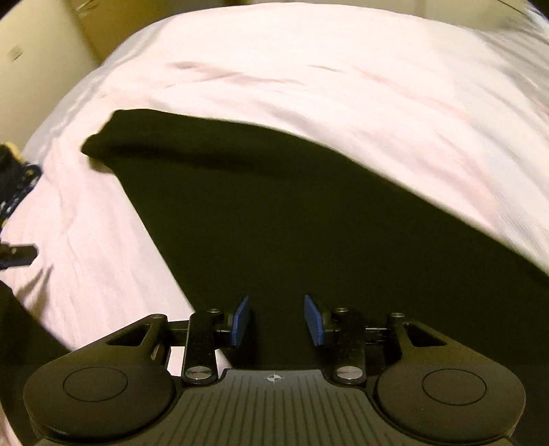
Between the sheet at (343, 85) and the black sleeve at (275, 213), which is nearer the lens?
=> The black sleeve.
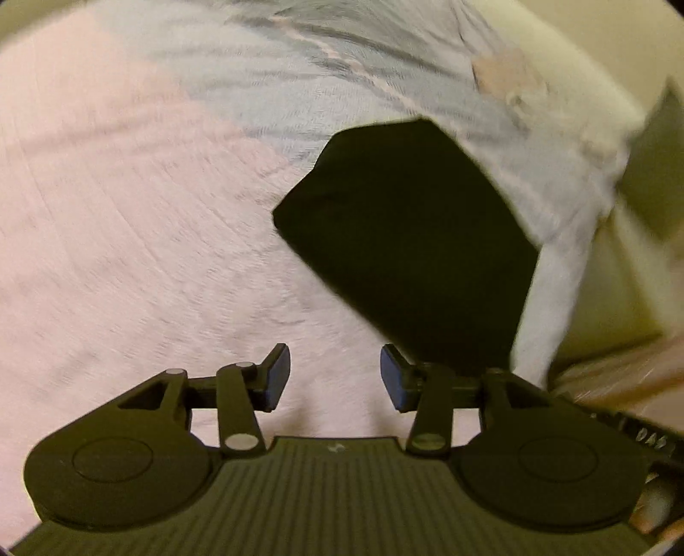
Between the pale bedspread at (265, 99) and the folded black garment at (410, 239), which is nearer the lens?
=> The folded black garment.
